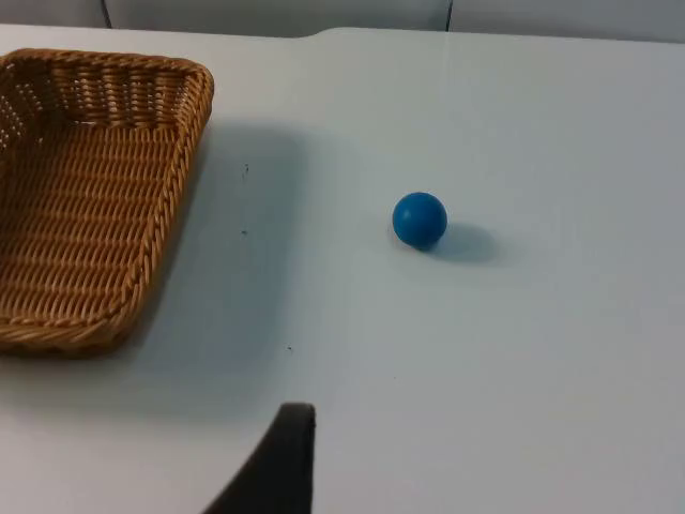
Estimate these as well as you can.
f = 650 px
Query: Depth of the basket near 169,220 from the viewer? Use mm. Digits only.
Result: 444
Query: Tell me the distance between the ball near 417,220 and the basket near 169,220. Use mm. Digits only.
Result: 177
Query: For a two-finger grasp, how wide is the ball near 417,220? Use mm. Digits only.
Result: 43
